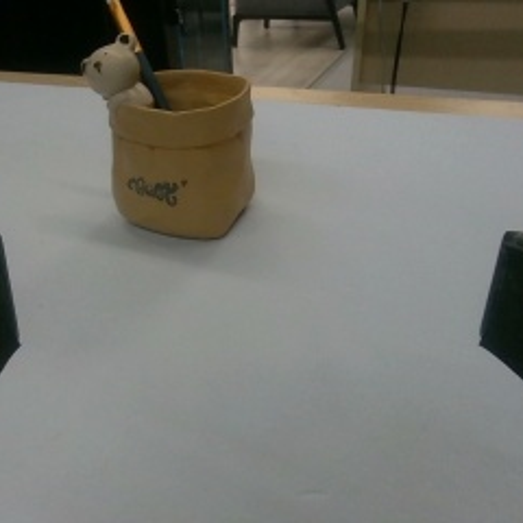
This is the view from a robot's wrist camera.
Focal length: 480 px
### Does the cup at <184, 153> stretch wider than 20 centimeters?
nope

